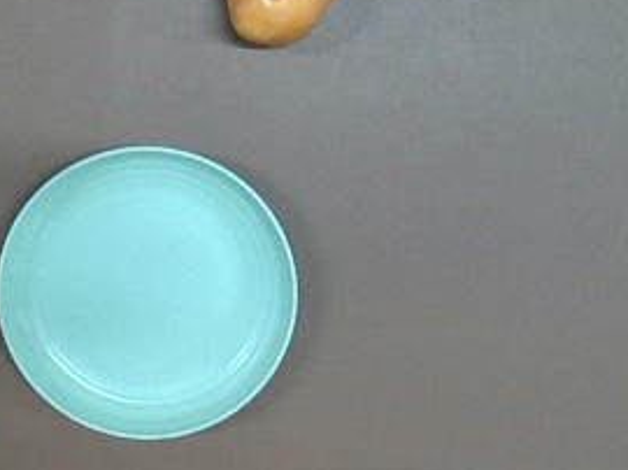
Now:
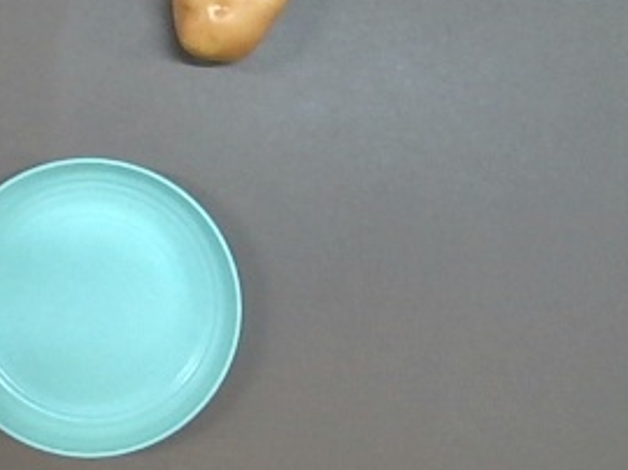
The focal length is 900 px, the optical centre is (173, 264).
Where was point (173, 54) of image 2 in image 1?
[227, 37]
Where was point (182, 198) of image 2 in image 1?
[237, 184]
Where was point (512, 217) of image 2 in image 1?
[576, 196]
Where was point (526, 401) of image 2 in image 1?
[588, 381]
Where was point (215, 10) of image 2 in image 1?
out of view
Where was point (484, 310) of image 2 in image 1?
[546, 291]
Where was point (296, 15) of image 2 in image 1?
out of view
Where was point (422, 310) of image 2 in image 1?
[481, 291]
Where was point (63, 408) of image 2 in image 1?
[122, 390]
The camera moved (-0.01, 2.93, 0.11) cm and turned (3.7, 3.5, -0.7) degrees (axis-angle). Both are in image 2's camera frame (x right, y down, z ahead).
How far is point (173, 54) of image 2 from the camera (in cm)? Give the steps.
In image 1: (227, 37)
Lens distortion: small
With the camera's turn undone = (227, 37) rotated by (-3.7, -3.5, 0.7) degrees = (174, 99)
Parallax in y = 99 − 54 = 45 px
Pixels from centre = 99 − 264 = -165 px
Depth = (focal length × move down − pixels from centre × move ahead) ÷ parallax = (900 × 2.93 − (-165) × 0.11) ÷ 45 = (2637 − (-18.15)) ÷ 45 = 2655.15 ÷ 45 = 59.0 cm
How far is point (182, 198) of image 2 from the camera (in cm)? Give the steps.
In image 1: (237, 184)
Lens distortion: small
With the camera's turn undone = (237, 184) rotated by (-3.7, -3.5, 0.7) degrees = (182, 243)
Parallax in y = 243 − 198 = 45 px
Pixels from centre = 243 − 264 = -21 px
Depth = (focal length × move down − pixels from centre × move ahead) ÷ parallax = (900 × 2.93 − (-21) × 0.11) ÷ 45 = (2637 − (-2.31)) ÷ 45 = 2639.31 ÷ 45 = 58.7 cm
